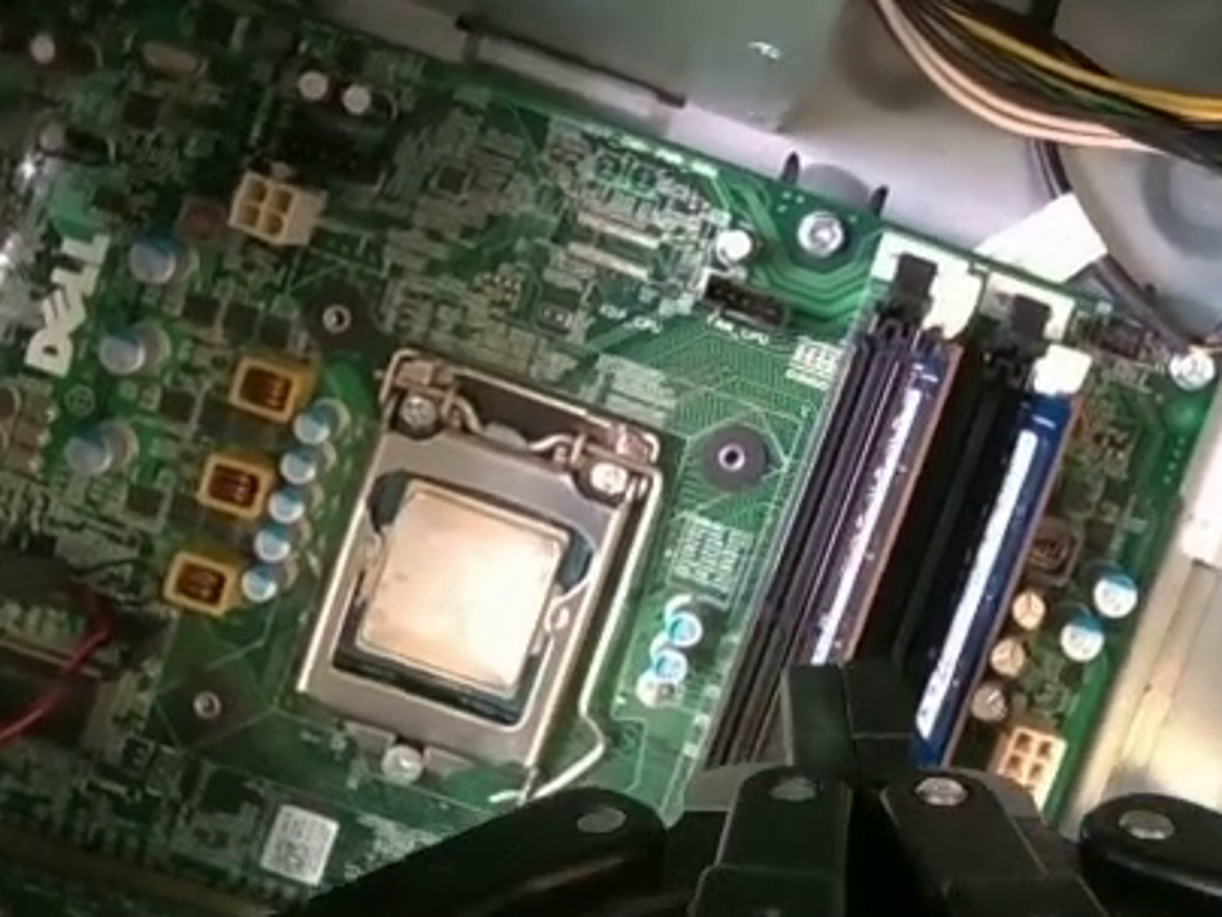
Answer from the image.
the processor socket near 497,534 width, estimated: 5.0 cm.
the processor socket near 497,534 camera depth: 21.2 cm.
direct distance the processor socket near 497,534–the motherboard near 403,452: 2.2 cm.
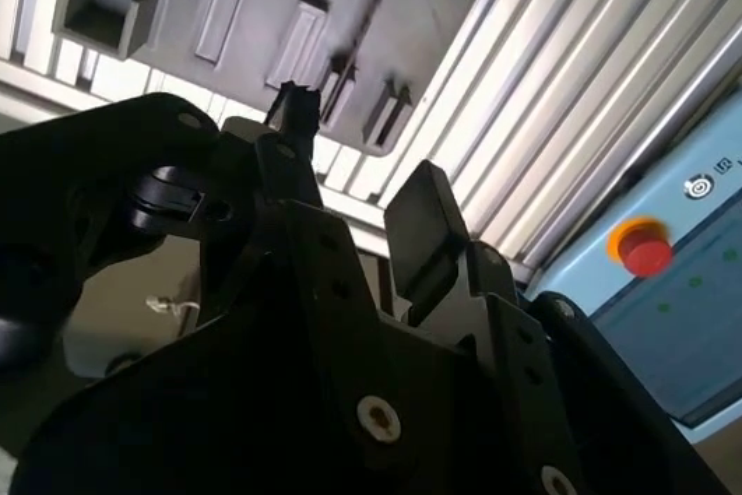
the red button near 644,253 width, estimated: 2.8 cm.
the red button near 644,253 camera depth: 33.4 cm.
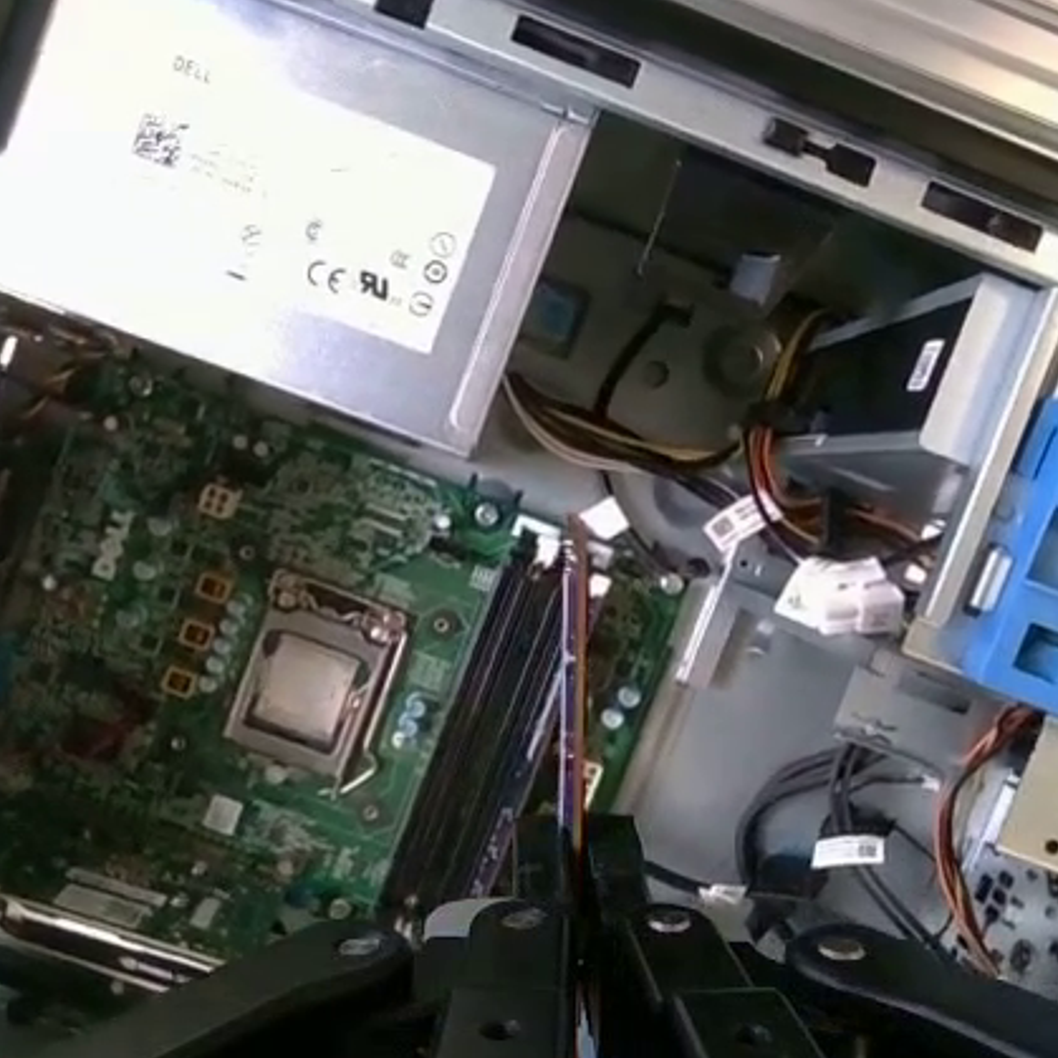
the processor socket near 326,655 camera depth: 36.1 cm.
